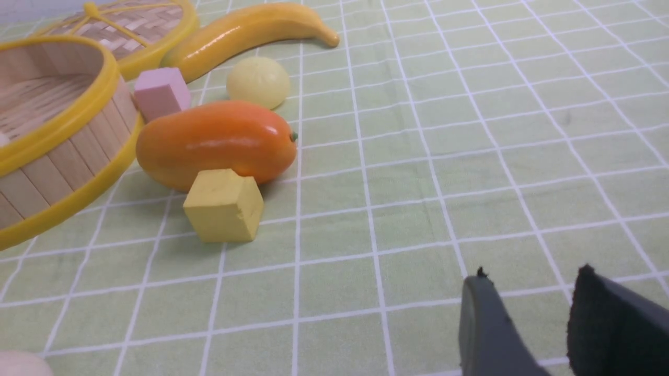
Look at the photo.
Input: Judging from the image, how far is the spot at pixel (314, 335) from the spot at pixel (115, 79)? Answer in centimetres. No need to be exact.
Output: About 25 cm.
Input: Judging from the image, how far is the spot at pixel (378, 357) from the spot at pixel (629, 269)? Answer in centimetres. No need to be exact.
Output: About 13 cm.
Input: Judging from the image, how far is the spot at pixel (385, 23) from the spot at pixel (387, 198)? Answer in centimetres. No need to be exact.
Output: About 26 cm.
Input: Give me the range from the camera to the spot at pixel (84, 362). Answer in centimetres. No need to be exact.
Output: About 25 cm.
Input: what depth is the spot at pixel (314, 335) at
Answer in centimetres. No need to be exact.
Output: About 24 cm.
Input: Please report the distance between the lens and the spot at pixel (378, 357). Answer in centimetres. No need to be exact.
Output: About 22 cm.
